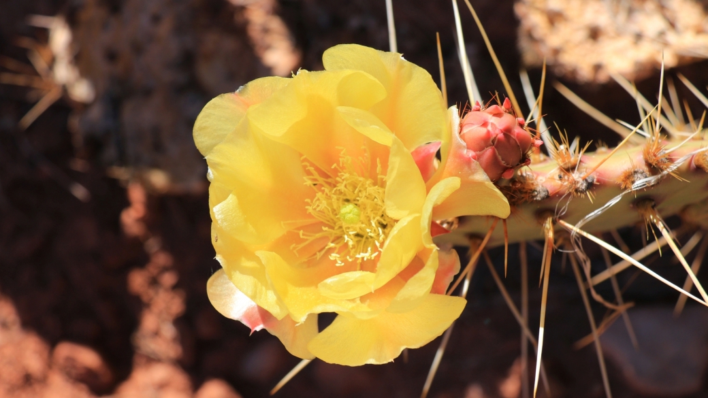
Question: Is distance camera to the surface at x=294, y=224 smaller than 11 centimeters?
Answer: No.

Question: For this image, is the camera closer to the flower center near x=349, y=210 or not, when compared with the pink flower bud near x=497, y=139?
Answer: No.

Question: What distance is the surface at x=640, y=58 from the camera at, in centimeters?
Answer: 28.7

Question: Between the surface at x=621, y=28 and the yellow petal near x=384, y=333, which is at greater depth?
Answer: surface at x=621, y=28

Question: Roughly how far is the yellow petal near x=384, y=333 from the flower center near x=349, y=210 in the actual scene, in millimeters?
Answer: 36

